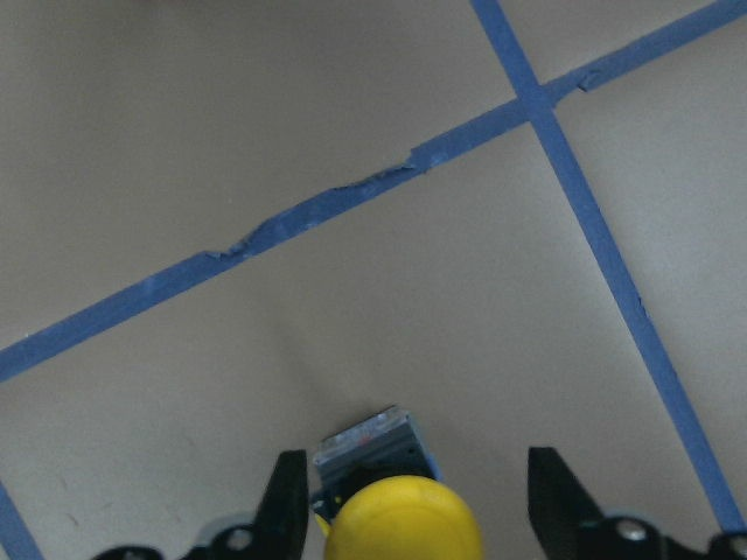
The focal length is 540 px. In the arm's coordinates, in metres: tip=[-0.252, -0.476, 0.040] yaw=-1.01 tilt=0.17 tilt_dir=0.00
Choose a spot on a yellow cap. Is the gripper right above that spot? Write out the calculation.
Yellow cap: at (403, 518)
Where the gripper would land: (417, 479)
Gap right in the picture ≈ -0.008 m
Gap up in the picture ≈ 0.000 m
Picture right, in the arm's axes = (cos(yaw), sin(yaw)) = (cos(-1.01), sin(-1.01)) = (0.532, -0.847)
Picture up, in the arm's axes = (-sin(yaw), cos(yaw)) = (0.847, 0.532)
Move = gap right × picture right + gap up × picture up = -0.008 × (0.532, -0.847) + 0.000 × (0.847, 0.532) = (-0.004, 0.007) m
New position = tip + move = (-0.252, -0.476) + (-0.004, 0.007) = (-0.256, -0.469) m
Distance to move = √((-0.004)² + 0.007²) = 0.008 m
Lined up (within 0.02 m)? 0.008 < 0.02, so yes
